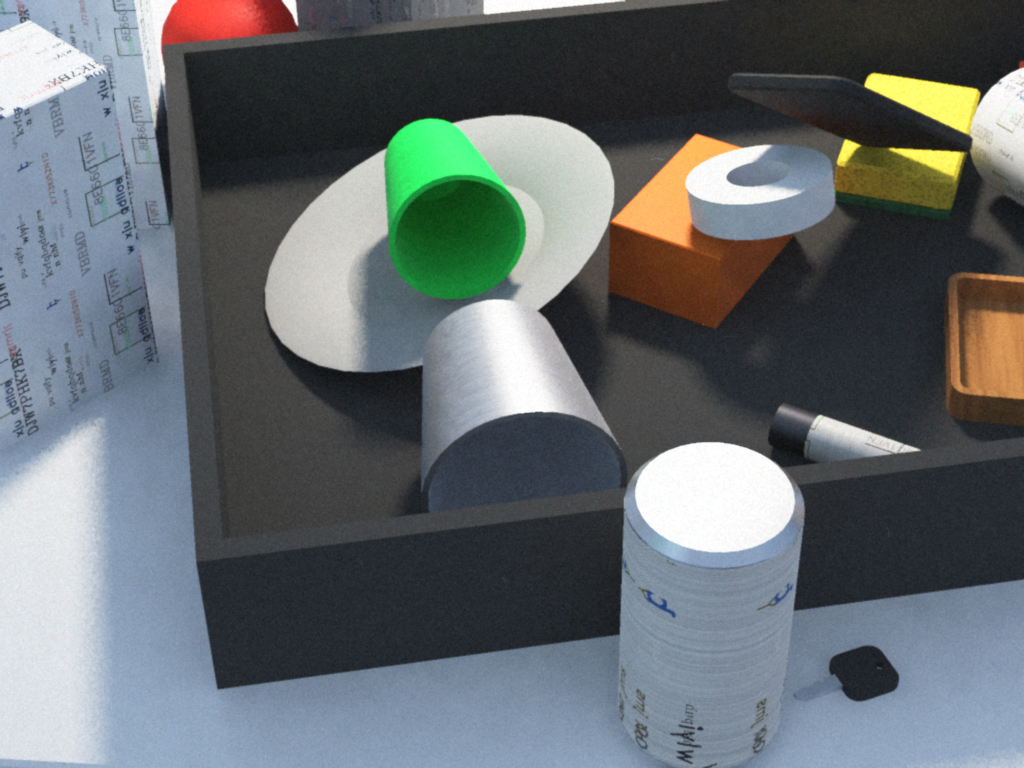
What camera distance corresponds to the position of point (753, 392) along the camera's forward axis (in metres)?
0.940

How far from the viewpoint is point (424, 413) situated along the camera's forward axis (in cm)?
84.7

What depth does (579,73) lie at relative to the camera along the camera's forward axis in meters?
1.101

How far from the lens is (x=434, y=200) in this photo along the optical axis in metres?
1.019

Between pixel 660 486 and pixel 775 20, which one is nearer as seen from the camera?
pixel 660 486

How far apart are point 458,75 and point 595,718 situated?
0.434 m

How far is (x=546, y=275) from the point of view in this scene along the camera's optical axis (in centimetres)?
93.7

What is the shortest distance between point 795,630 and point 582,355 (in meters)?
0.201

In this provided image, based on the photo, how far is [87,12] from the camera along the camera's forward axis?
3.176ft

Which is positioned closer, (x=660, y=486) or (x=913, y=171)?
(x=660, y=486)

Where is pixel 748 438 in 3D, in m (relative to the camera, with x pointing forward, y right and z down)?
(0.915, 0.111, 0.026)

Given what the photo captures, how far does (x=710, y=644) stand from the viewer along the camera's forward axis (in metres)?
0.716

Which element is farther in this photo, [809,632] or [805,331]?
[805,331]

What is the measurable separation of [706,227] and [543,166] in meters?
0.104

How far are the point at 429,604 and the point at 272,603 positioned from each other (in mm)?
64

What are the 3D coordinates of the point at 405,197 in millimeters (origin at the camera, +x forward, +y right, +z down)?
(924, -51, -89)

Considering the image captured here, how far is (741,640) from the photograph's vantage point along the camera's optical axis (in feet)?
2.352

